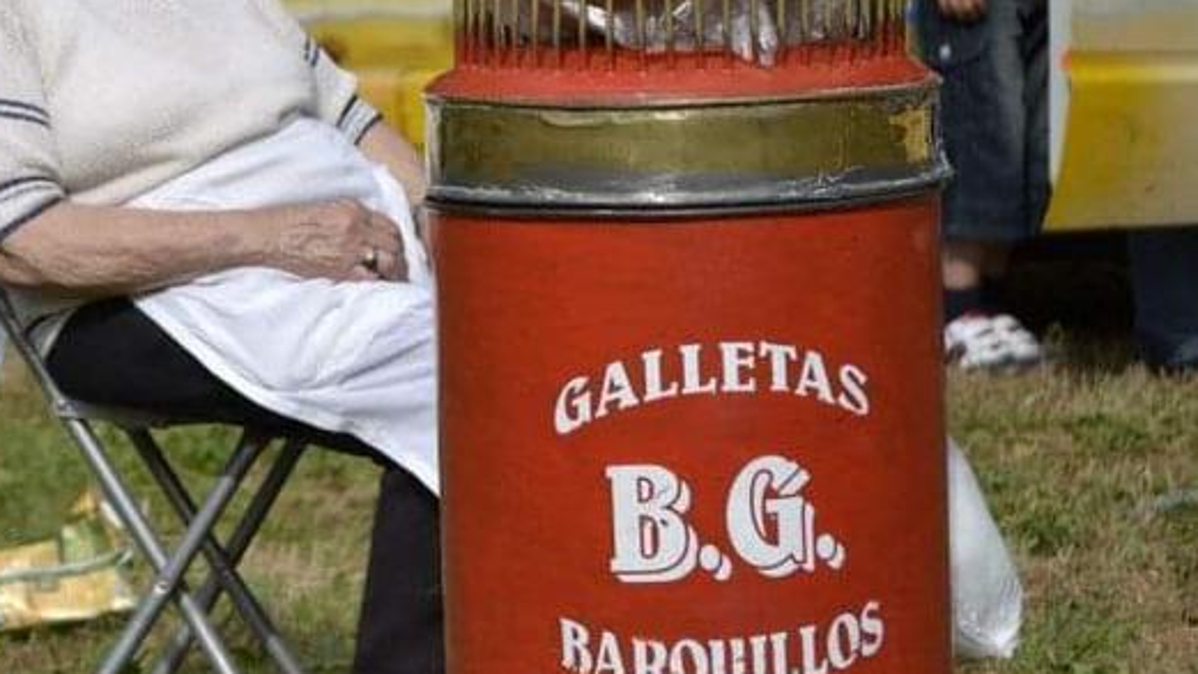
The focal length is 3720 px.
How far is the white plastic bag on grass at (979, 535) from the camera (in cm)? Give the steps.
Edge pixels: (958, 445), (968, 656)
True size ~ 22.2 cm
Size in pixels = sqrt((968 - 958)**2 + (656 - 445)**2) = 211 px
Depth = focal length * true size / size in pixels = 3720 * 22.2 / 211 = 391.4 cm
